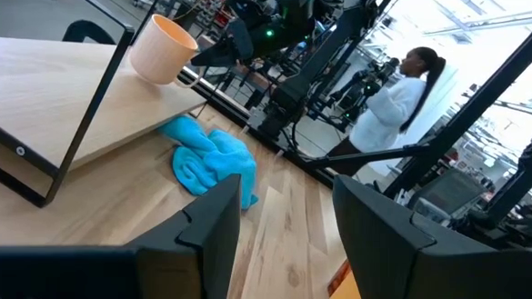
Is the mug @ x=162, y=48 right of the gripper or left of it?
Left

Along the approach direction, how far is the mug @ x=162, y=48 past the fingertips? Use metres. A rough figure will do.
0.40 m

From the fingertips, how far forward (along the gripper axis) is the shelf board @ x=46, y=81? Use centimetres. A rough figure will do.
24 cm

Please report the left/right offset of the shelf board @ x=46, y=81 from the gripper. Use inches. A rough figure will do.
Left: 10 in

